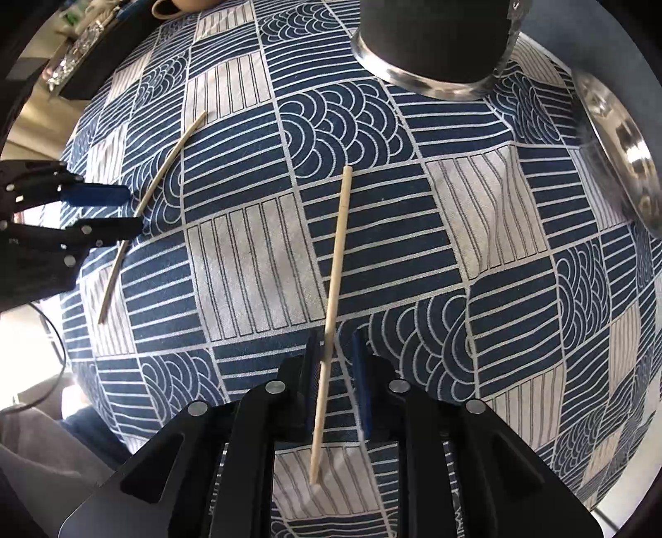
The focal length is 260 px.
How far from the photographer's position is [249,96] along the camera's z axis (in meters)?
0.143

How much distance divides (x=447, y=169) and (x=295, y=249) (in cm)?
9.9

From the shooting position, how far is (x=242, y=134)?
141 mm

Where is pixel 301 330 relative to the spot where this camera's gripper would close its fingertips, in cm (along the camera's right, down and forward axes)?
(-1.6, -0.7, 0.2)

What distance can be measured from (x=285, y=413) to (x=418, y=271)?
9.4 centimetres

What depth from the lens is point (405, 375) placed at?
124mm

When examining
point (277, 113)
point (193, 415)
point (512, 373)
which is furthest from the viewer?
point (277, 113)

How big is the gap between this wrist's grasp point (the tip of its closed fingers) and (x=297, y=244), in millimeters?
56

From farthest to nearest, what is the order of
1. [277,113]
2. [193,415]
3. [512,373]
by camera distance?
1. [277,113]
2. [512,373]
3. [193,415]

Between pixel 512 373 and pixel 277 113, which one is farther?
pixel 277 113

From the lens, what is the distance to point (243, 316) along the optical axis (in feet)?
0.441

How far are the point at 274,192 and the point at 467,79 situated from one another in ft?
0.500

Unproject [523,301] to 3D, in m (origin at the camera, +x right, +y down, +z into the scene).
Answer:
(0.116, 0.016, 0.119)

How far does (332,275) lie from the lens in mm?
130

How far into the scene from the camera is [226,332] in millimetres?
135

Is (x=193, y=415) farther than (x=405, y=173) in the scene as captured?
No

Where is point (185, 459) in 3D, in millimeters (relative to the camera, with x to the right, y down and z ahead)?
(-36, 46, 44)

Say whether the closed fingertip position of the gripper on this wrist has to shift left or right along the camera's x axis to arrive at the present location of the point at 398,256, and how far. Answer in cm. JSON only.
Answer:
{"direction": "right", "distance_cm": 3.4}

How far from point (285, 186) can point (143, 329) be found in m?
0.138

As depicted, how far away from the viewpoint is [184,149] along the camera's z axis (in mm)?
146

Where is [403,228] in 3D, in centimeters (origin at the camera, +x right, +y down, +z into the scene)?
(3.9, -2.4, 12.9)

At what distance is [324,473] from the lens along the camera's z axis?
12.5 cm

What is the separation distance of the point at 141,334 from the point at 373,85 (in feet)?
0.775

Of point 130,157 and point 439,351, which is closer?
point 439,351

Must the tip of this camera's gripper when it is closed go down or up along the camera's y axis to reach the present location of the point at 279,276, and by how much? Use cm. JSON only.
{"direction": "up", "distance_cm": 3.6}

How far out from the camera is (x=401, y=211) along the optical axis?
12.9 cm

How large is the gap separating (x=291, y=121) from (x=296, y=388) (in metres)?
0.148
